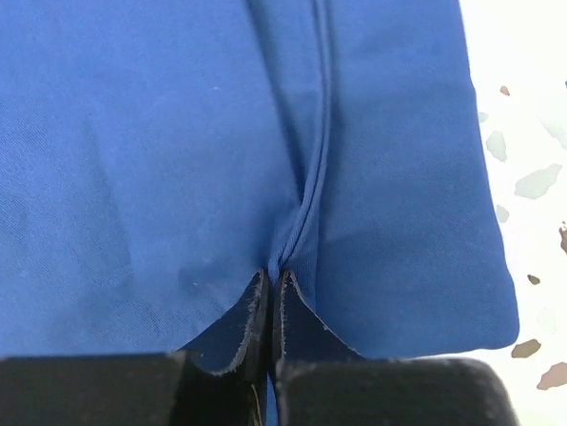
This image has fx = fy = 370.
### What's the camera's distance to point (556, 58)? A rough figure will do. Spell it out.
fifteen centimetres

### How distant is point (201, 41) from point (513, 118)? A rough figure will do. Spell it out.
thirteen centimetres

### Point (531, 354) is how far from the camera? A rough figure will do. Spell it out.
seventeen centimetres

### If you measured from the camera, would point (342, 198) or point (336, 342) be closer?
point (336, 342)

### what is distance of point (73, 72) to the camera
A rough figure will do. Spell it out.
fifteen centimetres

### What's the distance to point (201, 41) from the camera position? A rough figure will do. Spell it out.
fifteen centimetres

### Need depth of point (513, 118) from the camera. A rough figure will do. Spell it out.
fifteen centimetres

